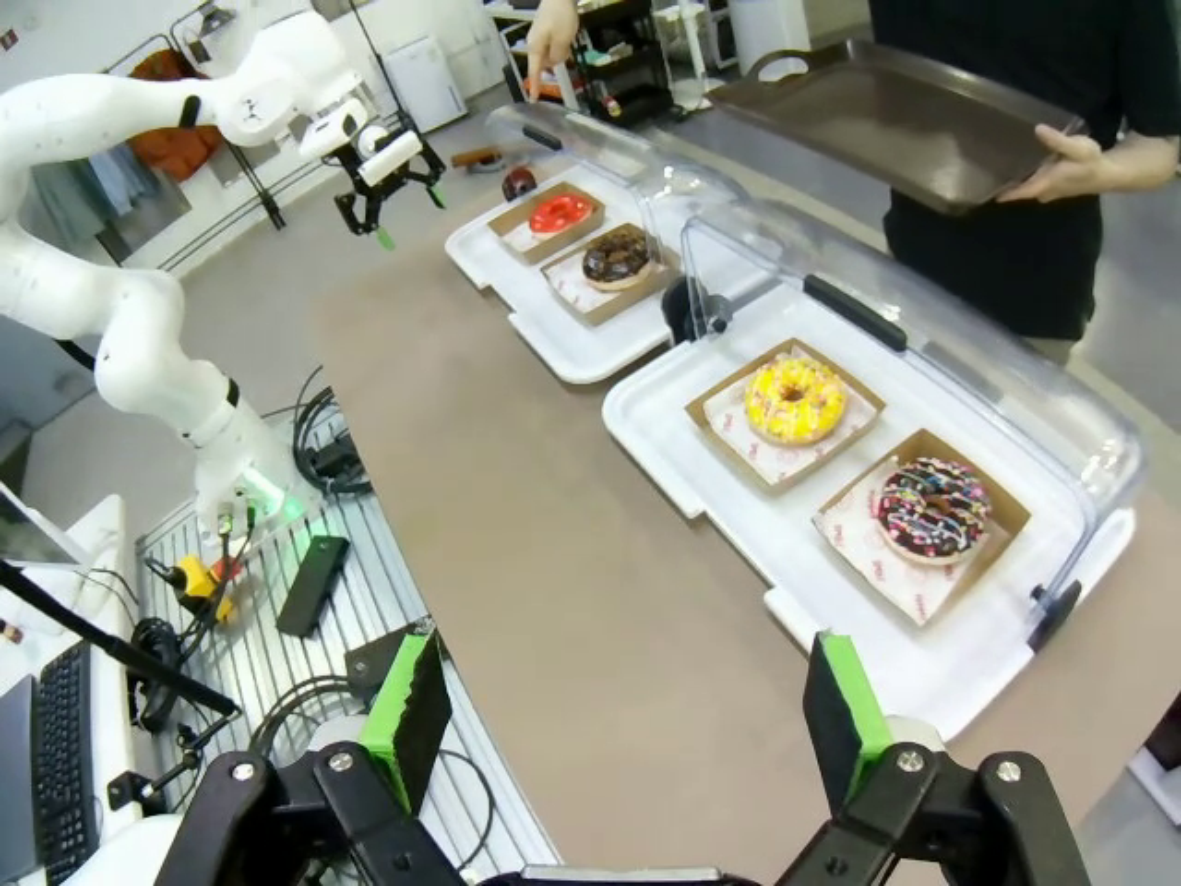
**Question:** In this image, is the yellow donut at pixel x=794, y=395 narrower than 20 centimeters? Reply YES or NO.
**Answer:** YES

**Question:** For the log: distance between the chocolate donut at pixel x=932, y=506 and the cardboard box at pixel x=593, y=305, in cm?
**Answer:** 47.0

